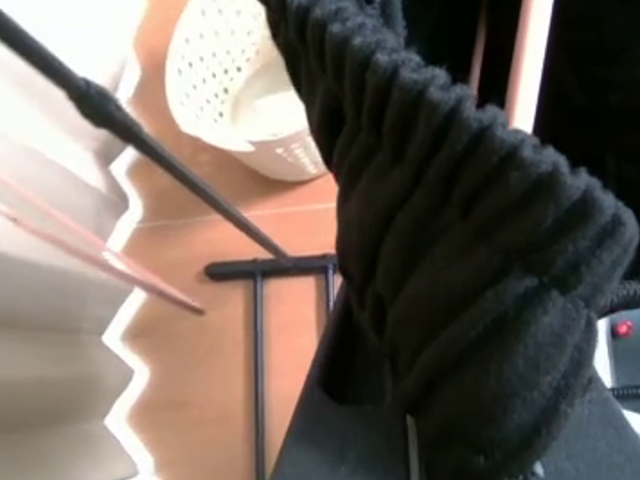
<question>How far is the surface at (214, 63) from where the picture was taken? (Unit: centimetres)</question>
<answer>141</answer>
<question>Estimate the distance between the camera and the surface at (196, 448). (Unit: centimetres)</question>
<answer>136</answer>
<question>What's the depth to the surface at (223, 33)? (Unit: centimetres)</question>
<answer>141</answer>
<question>Give me the depth of the surface at (47, 272). (Unit: centimetres)</question>
<answer>126</answer>
<question>So which is further, the surface at (83, 191) or the surface at (54, 236)?</question>
<answer>surface at (83, 191)</answer>
<question>please estimate depth for the surface at (35, 304)
(Unit: centimetres)</question>
<answer>123</answer>
<question>How far is it from the surface at (35, 304) over to the surface at (47, 272)? (Unit: centimetres)</question>
<answer>7</answer>
<question>How long would a straight line from the surface at (223, 33) to the surface at (214, 63) be? (Unit: centimetres)</question>
<answer>8</answer>
